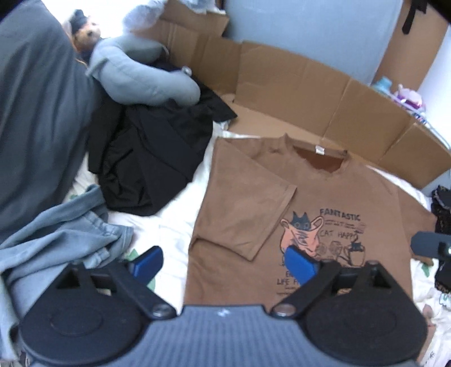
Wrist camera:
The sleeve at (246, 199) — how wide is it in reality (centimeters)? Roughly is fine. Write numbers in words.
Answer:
Sixteen centimetres.
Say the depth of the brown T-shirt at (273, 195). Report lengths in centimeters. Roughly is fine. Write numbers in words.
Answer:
Forty-two centimetres.
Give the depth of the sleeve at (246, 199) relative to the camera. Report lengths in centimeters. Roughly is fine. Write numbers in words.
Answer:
Forty-one centimetres.
